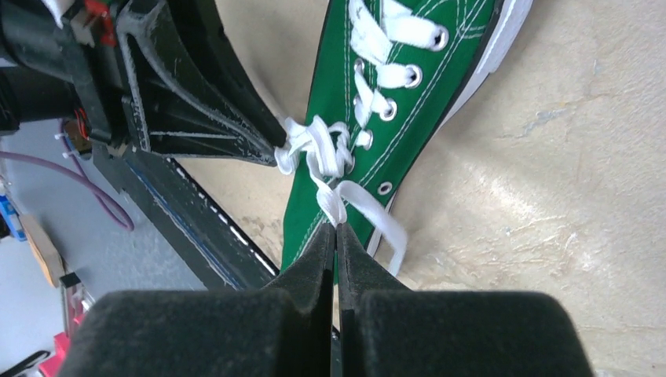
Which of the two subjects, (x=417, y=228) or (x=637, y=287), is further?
(x=417, y=228)

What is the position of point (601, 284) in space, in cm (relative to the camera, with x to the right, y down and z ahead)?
(13.5, 4.6, 17.3)

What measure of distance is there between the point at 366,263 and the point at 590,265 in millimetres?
145

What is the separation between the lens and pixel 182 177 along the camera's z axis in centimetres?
35.8

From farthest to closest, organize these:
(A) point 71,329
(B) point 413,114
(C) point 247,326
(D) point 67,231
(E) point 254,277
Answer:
1. (A) point 71,329
2. (D) point 67,231
3. (E) point 254,277
4. (B) point 413,114
5. (C) point 247,326

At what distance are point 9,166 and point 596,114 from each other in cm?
99.2

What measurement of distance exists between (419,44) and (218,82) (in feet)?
0.373

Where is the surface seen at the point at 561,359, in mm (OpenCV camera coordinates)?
(20, 15, 30)

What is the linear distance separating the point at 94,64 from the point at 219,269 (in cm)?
26.5

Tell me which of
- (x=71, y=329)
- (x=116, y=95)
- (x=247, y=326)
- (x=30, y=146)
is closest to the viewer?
(x=247, y=326)

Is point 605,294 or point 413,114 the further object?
point 605,294

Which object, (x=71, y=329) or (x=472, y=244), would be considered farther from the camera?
(x=71, y=329)

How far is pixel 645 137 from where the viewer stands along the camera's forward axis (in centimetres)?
14.5

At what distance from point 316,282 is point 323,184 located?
7.6 cm

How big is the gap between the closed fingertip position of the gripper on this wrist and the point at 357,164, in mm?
34

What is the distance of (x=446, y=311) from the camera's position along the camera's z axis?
0.033 metres

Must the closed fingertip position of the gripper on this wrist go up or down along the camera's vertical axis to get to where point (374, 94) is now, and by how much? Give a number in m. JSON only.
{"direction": "up", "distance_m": 0.061}

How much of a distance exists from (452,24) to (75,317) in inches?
38.27

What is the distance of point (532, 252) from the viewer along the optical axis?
0.187 m

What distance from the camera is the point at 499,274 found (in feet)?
0.663

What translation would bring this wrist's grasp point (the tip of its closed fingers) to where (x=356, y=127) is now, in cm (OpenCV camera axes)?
(1.0, -4.8, 1.9)

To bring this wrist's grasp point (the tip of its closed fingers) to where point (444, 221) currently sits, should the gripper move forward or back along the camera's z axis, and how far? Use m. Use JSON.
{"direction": "forward", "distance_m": 0.061}

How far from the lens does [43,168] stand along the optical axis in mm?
598

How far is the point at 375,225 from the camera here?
0.575 feet

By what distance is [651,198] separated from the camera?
150mm

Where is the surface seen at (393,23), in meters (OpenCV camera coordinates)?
(0.023, -0.071, 0.141)

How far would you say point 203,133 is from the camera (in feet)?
0.654
